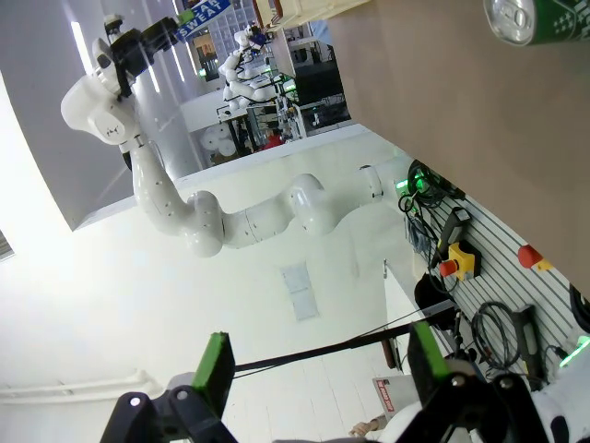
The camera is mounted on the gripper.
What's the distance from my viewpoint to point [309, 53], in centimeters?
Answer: ~370 centimeters.
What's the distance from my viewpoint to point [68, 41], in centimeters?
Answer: ~201 centimeters.
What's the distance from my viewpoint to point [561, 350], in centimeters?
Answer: ~43 centimeters.
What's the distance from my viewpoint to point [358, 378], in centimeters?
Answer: ~251 centimeters.
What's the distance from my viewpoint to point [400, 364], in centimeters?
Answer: ~143 centimeters.
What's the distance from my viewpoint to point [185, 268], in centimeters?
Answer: ~212 centimeters.
